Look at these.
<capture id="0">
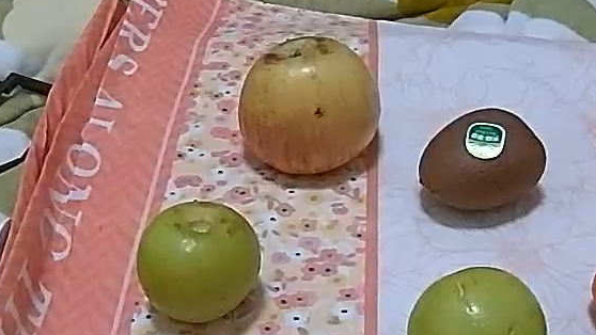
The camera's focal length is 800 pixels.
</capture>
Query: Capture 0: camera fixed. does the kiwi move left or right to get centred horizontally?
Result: Left.
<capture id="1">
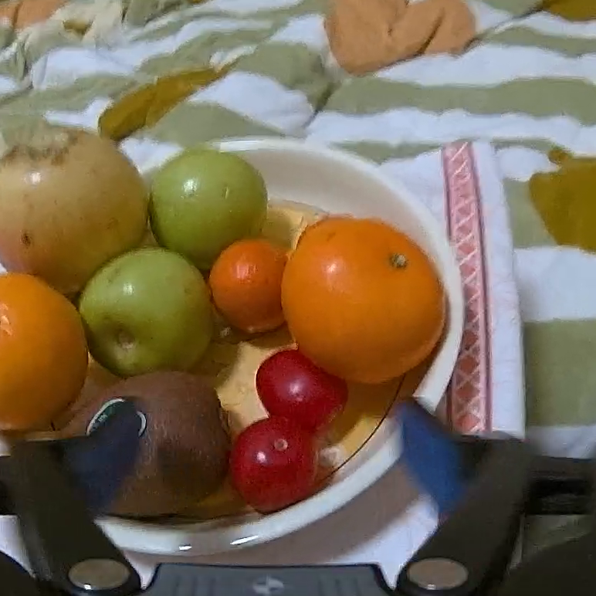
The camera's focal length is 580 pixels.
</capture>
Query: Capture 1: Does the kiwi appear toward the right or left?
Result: Left.
